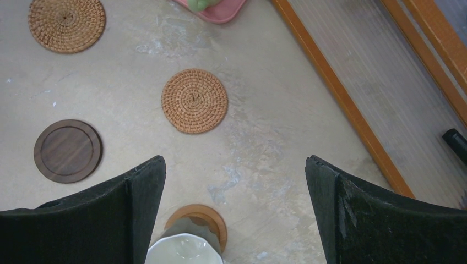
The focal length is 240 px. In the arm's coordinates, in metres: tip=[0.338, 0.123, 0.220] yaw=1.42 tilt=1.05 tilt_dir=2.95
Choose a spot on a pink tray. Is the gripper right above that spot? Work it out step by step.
Pink tray: at (219, 14)
Spot straight below the gripper: (225, 168)
Offset right in the image ≈ -0.012 m
Offset up in the image ≈ 0.241 m
Image right, in the arm's axes = (cos(yaw), sin(yaw)) = (cos(1.42), sin(1.42)) = (0.150, 0.989)
Image up, in the arm's axes = (-sin(yaw), cos(yaw)) = (-0.989, 0.150)
Move = offset right × image right + offset up × image up = -0.012 × (0.150, 0.989) + 0.241 × (-0.989, 0.150) = (-0.240, 0.024) m
Goal = tip + move = (0.338, 0.123) + (-0.240, 0.024) = (0.098, 0.147) m
Distance to move = √((-0.240)² + 0.024²) = 0.241 m
Lined up (within 0.02 m)? 0.241 ≥ 0.02, so no
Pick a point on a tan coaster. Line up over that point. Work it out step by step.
Tan coaster: at (195, 102)
Spot straight below the gripper: (225, 168)
Offset right in the image ≈ -0.046 m
Offset up in the image ≈ 0.097 m
Image right, in the arm's axes = (cos(yaw), sin(yaw)) = (cos(1.42), sin(1.42)) = (0.150, 0.989)
Image up, in the arm's axes = (-sin(yaw), cos(yaw)) = (-0.989, 0.150)
Move = offset right × image right + offset up × image up = -0.046 × (0.150, 0.989) + 0.097 × (-0.989, 0.150) = (-0.103, -0.031) m
Goal = tip + move = (0.338, 0.123) + (-0.103, -0.031) = (0.235, 0.092) m
Distance to move = √((-0.103)² + (-0.031)²) = 0.108 m
Lined up before moving (within 0.02 m)? 0.108 ≥ 0.02, so no
